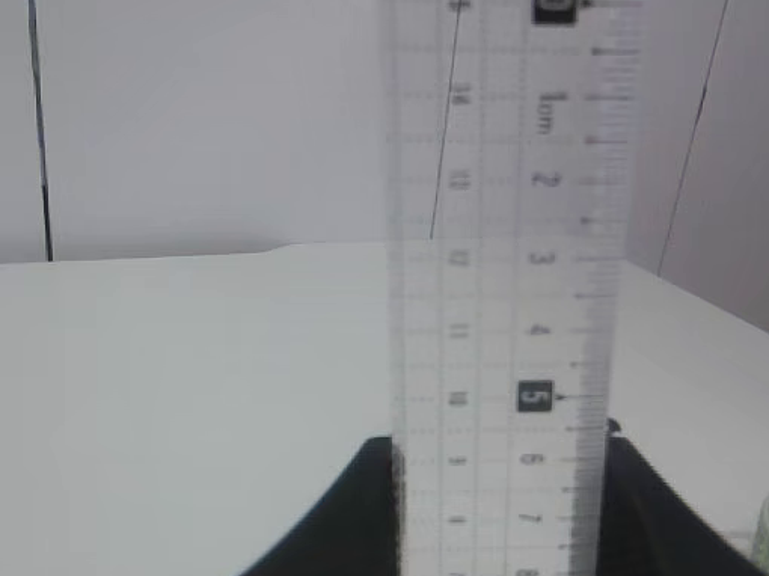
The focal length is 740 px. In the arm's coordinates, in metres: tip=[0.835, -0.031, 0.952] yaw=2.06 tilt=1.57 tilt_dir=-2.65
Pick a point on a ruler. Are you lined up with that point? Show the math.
Ruler: pixel (505, 323)
Going straight down, the gripper lands at: (497, 491)
Error right in the image ≈ -0.004 m
Error up in the image ≈ -0.006 m (measured in the arm's xy plane; from this camera angle, the point appears above the landing spot)
Image right, in the arm's axes = (cos(yaw), sin(yaw)) = (cos(2.06), sin(2.06)) = (-0.470, 0.883)
Image up, in the arm's axes = (-sin(yaw), cos(yaw)) = (-0.883, -0.470)
Move = error right × image right + error up × image up = -0.004 × (-0.470, 0.883) + (-0.006) × (-0.883, -0.470) = (0.007, -0.001) m
New position = tip + move = (0.835, -0.031) + (0.007, -0.001) = (0.842, -0.032) m
Distance to move = √(0.007² + (-0.001)²) = 0.007 m
Lined up (within 0.02 m)? 0.007 < 0.02, so yes
